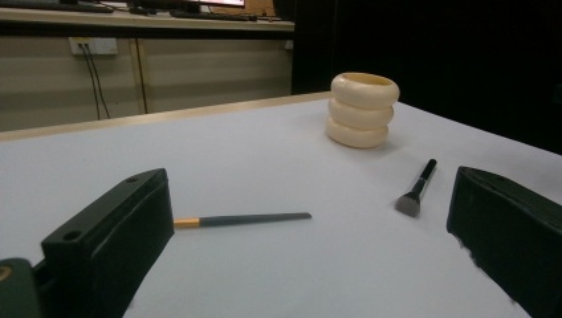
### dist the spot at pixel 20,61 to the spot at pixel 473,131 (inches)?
approximately 61.0 inches

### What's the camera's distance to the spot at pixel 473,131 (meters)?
approximately 0.559 meters

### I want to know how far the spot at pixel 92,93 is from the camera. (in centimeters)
approximately 131.8 centimeters

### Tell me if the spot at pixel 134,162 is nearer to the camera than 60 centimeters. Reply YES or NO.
YES

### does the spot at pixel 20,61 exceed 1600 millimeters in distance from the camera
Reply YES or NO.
NO

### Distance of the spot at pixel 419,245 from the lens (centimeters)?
approximately 26.9 centimeters

